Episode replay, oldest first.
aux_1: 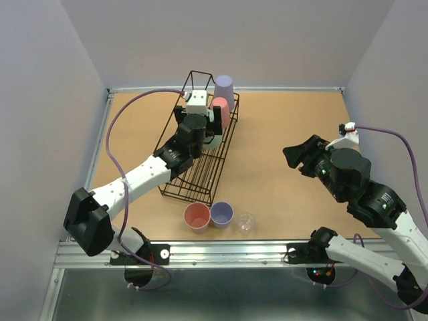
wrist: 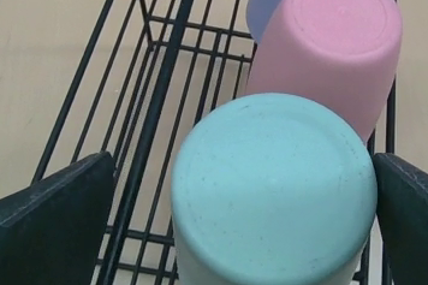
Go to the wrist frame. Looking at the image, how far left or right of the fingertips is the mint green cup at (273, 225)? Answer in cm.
right by 0.9 centimeters

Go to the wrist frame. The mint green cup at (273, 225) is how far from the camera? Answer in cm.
12.6 centimeters

